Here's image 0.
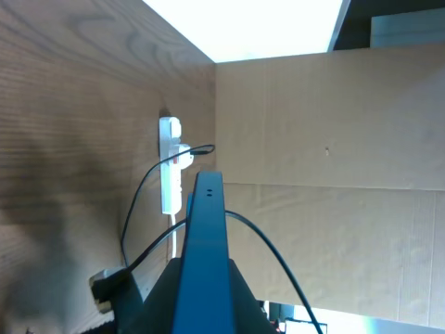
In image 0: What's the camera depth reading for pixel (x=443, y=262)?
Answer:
879 millimetres
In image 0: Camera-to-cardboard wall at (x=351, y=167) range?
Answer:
922 millimetres
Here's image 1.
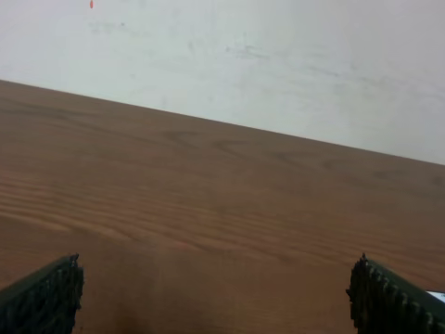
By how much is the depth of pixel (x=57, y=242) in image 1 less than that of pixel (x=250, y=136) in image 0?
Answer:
705 millimetres
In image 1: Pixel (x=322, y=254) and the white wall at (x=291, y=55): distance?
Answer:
370 millimetres
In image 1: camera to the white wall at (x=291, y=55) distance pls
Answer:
559 millimetres
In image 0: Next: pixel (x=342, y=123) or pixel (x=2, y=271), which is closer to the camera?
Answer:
Pixel (x=2, y=271)
